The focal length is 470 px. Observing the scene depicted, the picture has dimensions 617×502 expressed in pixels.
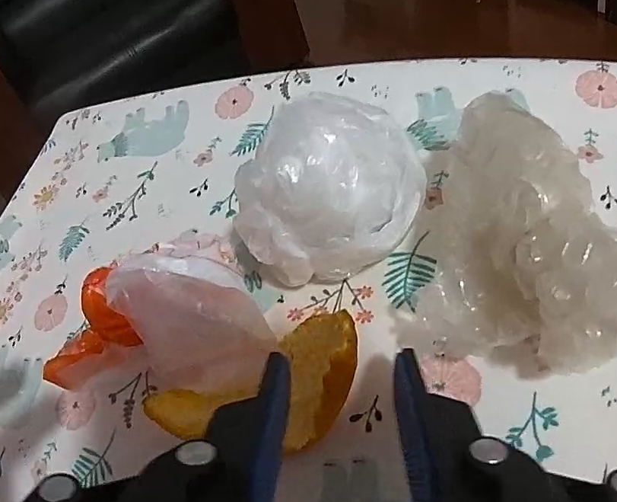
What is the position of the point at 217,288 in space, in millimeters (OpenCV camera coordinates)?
(-24, 10, 123)

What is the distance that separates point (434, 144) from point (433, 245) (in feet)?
0.171

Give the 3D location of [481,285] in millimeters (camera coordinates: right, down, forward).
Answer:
(48, 10, 125)

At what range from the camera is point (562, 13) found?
3.648 feet

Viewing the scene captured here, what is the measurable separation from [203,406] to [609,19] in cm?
144.4

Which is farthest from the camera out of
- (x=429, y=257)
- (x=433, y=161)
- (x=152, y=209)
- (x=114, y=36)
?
(x=114, y=36)

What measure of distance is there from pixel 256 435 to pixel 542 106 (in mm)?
172

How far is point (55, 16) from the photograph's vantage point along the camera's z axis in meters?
1.119

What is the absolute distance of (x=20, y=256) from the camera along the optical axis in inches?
9.29

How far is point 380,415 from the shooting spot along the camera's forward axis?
128 millimetres

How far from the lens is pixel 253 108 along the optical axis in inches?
9.23

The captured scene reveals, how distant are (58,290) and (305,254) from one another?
0.141 meters

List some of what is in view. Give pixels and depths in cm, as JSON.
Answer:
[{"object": "orange-and-white plastic bag", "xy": [188, 318], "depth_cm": 12.3}, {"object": "crumpled white bag", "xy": [332, 188], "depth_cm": 12.4}, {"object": "orange peel", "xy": [325, 378], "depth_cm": 11.7}]

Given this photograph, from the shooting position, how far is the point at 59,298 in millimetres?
204

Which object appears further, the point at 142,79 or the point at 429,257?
the point at 142,79

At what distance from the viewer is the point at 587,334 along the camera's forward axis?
0.089 m

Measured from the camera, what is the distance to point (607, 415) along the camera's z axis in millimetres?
104

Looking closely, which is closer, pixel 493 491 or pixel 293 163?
pixel 493 491
